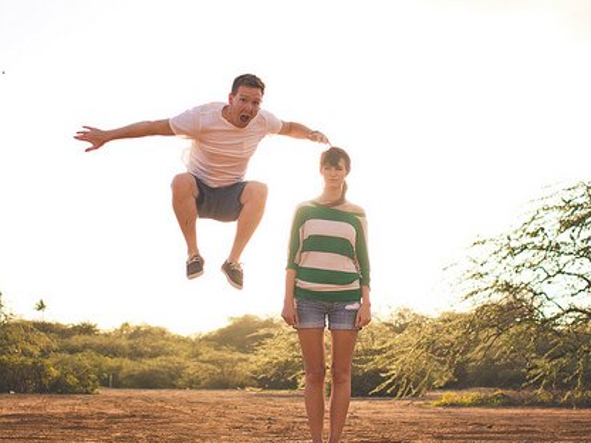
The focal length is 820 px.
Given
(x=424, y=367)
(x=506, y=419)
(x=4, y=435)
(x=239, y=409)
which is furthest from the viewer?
(x=424, y=367)

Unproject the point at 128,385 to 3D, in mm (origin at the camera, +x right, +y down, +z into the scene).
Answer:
(-5627, 5529, 27362)

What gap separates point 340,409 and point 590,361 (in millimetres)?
9937

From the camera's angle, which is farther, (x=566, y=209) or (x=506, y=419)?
(x=566, y=209)

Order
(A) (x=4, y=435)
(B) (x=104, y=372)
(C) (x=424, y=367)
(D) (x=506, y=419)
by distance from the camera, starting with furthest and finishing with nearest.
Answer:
(B) (x=104, y=372), (C) (x=424, y=367), (D) (x=506, y=419), (A) (x=4, y=435)

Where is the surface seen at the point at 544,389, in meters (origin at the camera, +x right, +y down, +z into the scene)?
(4.68, 3.16, 15.50)

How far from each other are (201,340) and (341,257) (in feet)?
115

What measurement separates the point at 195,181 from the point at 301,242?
42.9 inches

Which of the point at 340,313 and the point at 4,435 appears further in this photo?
the point at 4,435

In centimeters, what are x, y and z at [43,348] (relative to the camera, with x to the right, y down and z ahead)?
(-808, 407, 2592)

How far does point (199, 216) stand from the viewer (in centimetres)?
668

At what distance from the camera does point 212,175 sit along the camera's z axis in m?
6.46

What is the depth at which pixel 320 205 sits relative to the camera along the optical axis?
5988 mm

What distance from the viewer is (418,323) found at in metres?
16.2

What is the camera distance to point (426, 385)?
16184 millimetres

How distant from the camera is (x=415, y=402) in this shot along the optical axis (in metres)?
16.9

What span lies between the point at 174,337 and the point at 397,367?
24.0 m

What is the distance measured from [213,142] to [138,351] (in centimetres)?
2857

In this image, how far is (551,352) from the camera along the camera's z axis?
1477 cm

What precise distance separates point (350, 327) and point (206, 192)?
162 cm

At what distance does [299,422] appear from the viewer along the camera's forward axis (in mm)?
10151

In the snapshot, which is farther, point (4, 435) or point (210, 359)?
point (210, 359)

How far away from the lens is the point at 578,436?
818 cm
